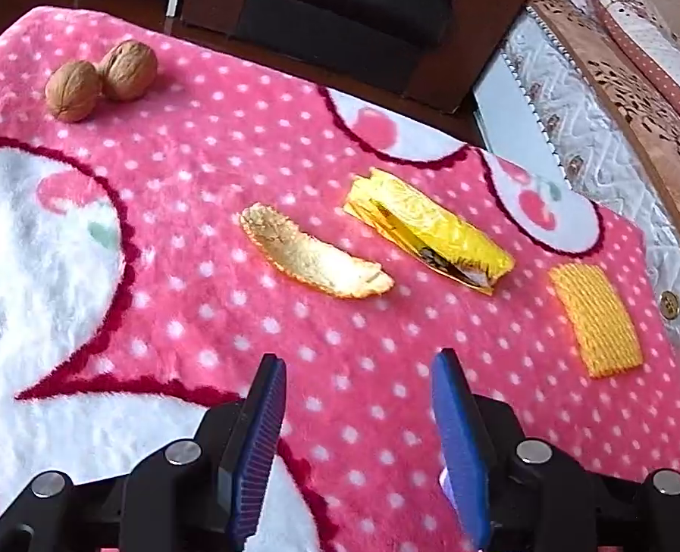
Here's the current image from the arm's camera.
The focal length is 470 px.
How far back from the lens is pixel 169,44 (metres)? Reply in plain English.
The camera sees pixel 169,44 at a depth of 0.265 metres.
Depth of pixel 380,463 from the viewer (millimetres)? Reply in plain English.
Looking through the camera, pixel 380,463 is about 178 millimetres away.
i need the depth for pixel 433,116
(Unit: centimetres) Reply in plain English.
From the lens, pixel 433,116 is about 134.2 centimetres away.
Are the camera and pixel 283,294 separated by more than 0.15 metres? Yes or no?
Yes.
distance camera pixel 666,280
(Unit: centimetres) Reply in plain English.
The camera is separated from pixel 666,280 by 55.6 centimetres.
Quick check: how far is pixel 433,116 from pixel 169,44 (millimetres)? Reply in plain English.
The distance separating pixel 433,116 and pixel 169,44 is roughly 1195 millimetres.
